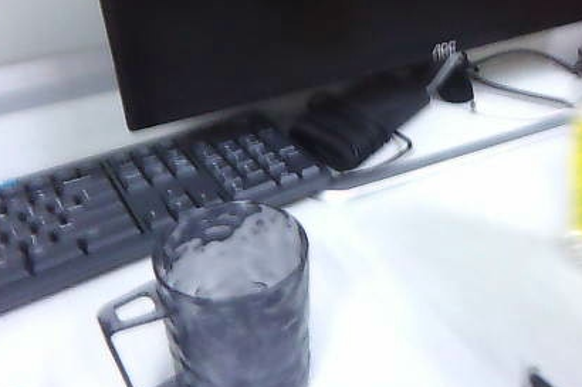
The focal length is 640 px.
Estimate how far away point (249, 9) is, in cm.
44.5
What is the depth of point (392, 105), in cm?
58.9
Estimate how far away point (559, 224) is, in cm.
48.4
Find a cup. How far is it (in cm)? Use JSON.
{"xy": [249, 321], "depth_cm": 30.1}
